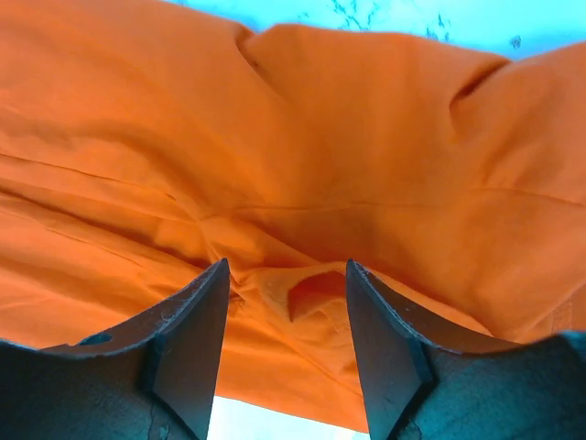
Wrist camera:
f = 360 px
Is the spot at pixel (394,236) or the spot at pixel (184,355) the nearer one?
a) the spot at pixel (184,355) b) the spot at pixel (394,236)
a
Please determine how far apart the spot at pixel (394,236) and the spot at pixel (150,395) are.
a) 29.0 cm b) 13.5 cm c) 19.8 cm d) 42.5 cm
b
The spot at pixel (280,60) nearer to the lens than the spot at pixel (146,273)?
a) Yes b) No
a
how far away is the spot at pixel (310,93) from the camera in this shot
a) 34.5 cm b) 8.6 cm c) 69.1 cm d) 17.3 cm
d
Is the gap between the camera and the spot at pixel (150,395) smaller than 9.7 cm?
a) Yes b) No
a
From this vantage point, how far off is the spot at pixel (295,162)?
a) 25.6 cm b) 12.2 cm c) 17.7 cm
c
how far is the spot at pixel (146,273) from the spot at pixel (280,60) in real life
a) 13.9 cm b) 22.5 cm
a
